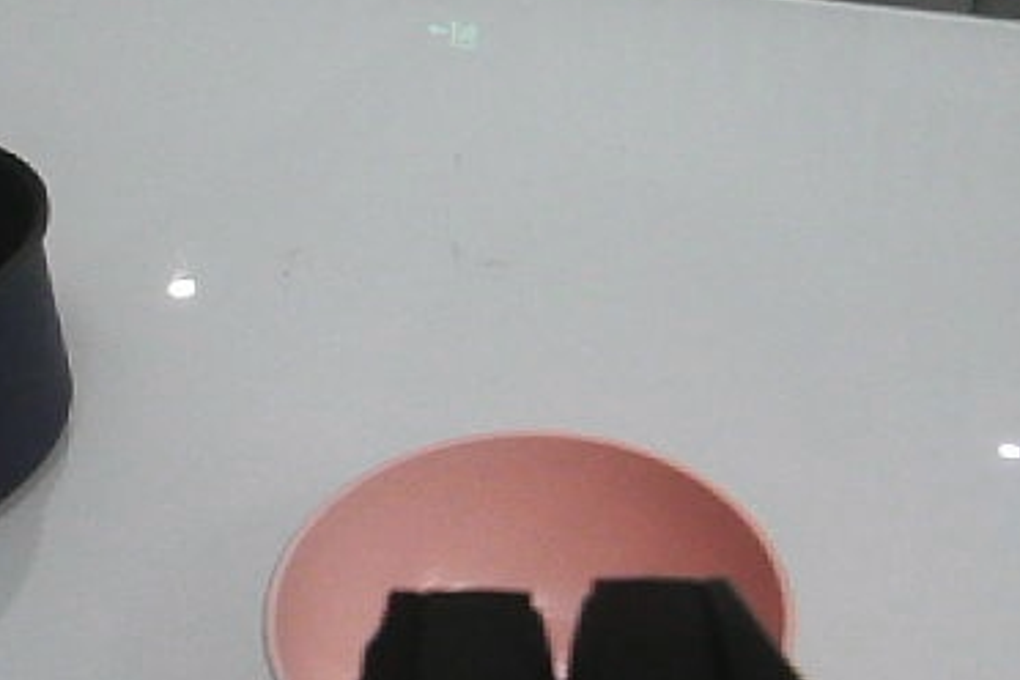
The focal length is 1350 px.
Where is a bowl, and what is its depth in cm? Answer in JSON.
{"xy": [533, 514], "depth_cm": 41.0}
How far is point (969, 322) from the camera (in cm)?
56.1
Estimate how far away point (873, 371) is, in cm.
53.3
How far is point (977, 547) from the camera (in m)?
0.447
